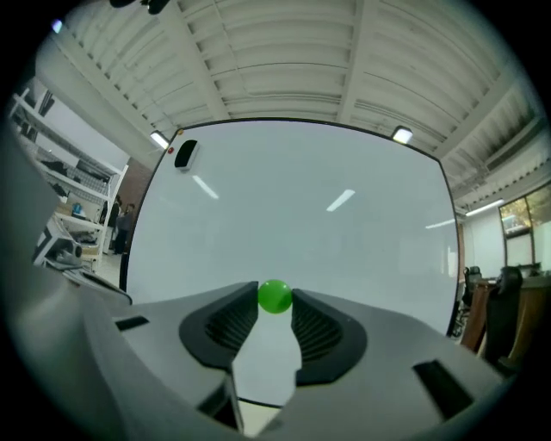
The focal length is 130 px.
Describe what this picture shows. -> A gripper holds a small round green object in front of a large, mostly empty whiteboard in a room with a white beamed ceiling and shelves off to the left.
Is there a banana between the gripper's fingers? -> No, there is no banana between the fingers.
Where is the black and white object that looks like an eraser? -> It is on the whiteboard, near its upper left corner.
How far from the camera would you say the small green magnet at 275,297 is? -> 4.1 in.
